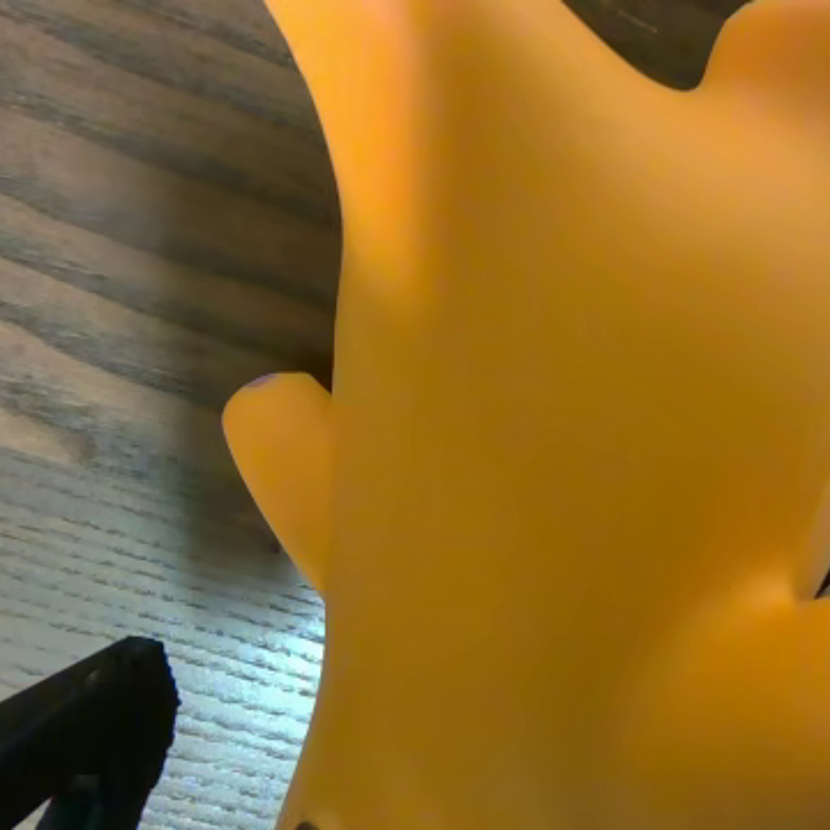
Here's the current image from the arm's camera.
sideways alignment to the orange rubber toy: 2.0 centimeters to the right
Wrist image vertical direction from the gripper axis for the orange rubber toy: up
